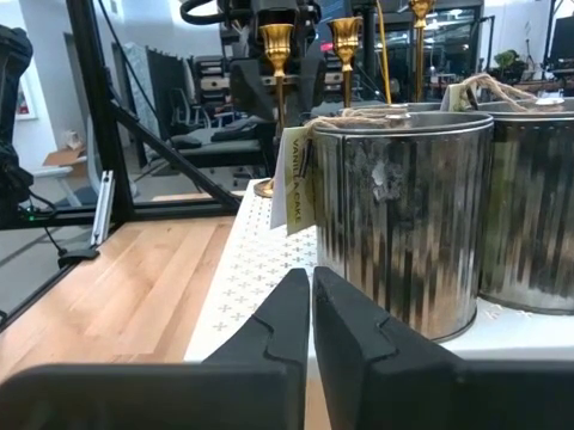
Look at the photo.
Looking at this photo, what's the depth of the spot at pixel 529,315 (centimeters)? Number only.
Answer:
18.0
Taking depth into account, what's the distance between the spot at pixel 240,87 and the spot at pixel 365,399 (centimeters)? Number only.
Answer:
39.7
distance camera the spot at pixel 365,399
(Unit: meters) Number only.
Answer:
0.063
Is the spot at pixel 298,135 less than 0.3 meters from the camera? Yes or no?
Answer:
yes
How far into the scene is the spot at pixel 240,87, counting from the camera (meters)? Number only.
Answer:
0.417
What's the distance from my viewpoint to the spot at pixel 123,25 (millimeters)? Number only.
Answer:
4648
